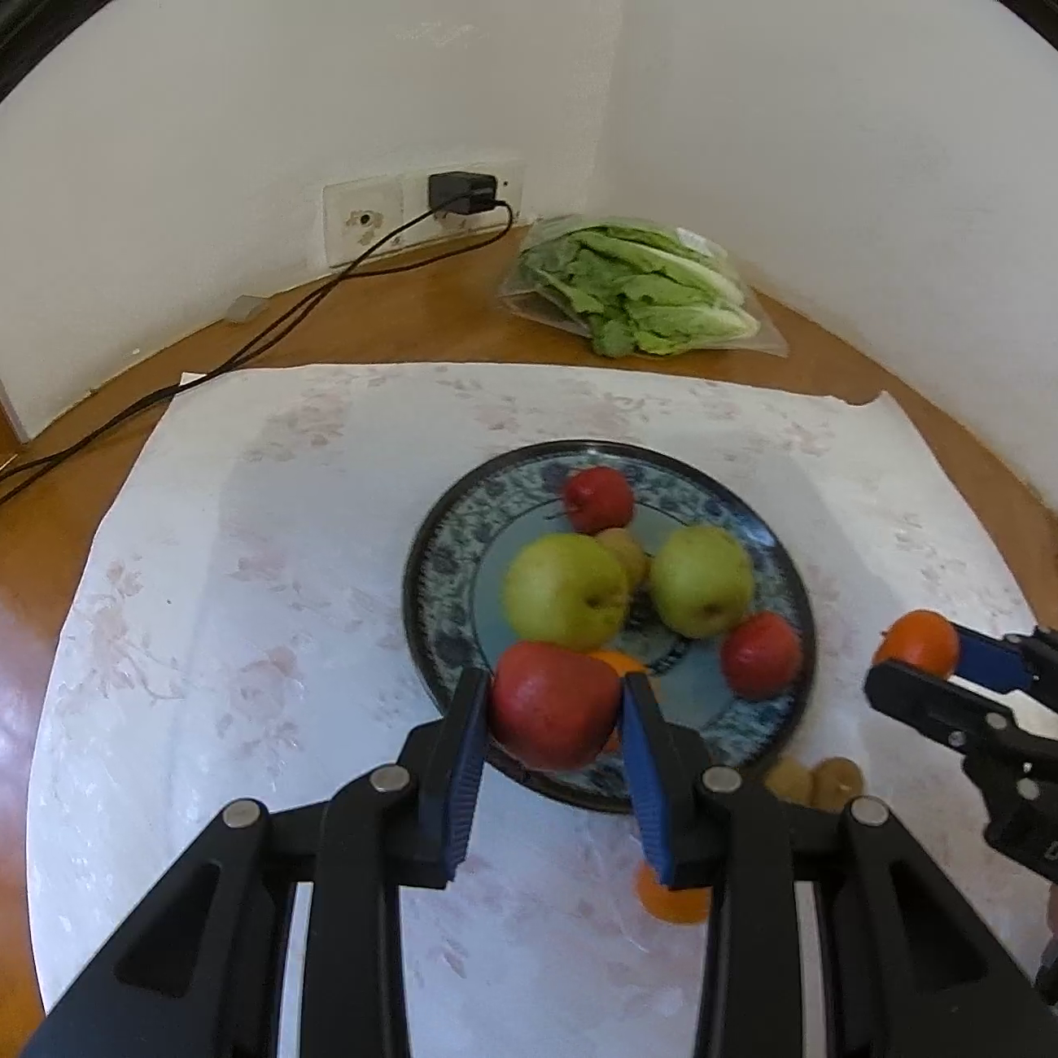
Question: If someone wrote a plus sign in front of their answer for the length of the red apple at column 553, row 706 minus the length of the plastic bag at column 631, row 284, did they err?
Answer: yes

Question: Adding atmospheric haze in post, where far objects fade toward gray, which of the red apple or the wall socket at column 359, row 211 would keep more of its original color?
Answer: the red apple

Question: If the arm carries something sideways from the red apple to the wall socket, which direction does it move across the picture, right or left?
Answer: left

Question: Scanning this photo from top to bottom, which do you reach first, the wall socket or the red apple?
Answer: the wall socket

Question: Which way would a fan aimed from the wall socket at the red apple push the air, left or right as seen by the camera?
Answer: right

